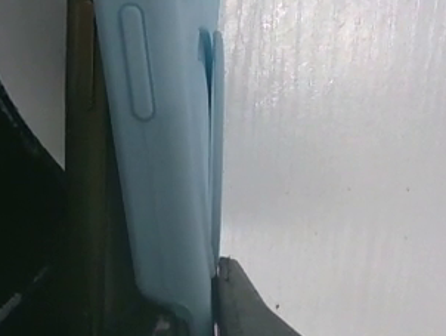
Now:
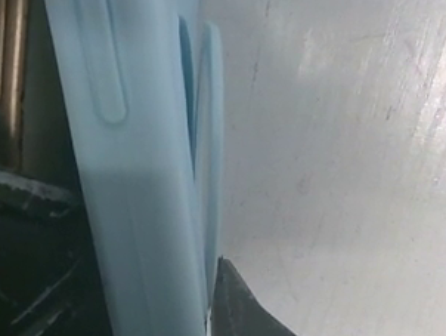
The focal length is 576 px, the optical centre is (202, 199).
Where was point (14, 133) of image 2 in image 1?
moved
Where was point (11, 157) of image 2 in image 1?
moved
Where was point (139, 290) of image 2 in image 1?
moved
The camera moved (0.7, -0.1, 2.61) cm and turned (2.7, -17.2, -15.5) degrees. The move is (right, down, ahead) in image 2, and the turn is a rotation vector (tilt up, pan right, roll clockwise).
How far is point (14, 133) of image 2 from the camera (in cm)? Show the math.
Same point in image 1: it moved, so can't triangulate
Estimated depth ~ 9.5 cm
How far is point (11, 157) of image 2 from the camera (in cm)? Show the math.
Same point in image 1: it moved, so can't triangulate
Estimated depth ~ 9.6 cm
